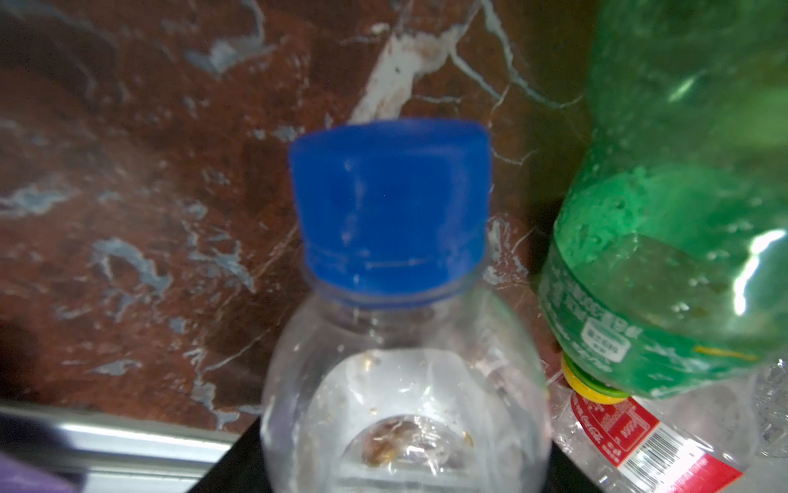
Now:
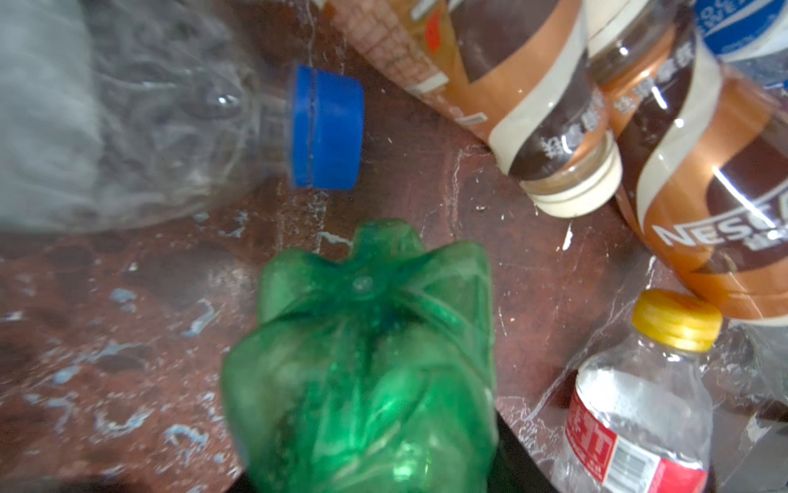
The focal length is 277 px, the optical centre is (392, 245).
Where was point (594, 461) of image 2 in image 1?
[610, 444]
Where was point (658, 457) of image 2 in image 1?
[696, 453]
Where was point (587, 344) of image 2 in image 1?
hidden
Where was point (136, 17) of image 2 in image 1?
out of view
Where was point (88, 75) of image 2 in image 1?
out of view
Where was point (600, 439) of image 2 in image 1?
[628, 424]
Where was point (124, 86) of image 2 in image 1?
out of view
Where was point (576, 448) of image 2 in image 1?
[587, 428]
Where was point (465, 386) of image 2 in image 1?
moved
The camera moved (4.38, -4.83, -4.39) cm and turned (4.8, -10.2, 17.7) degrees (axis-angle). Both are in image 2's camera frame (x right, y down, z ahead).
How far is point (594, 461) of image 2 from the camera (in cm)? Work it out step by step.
In image 1: (610, 444)
Lens distortion: small, but non-square pixels can throw off triangulation
Depth by eye ≈ 15.0 cm
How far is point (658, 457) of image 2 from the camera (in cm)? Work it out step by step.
In image 1: (696, 453)
Lens distortion: small, but non-square pixels can throw off triangulation
Depth by eye ≈ 13.0 cm
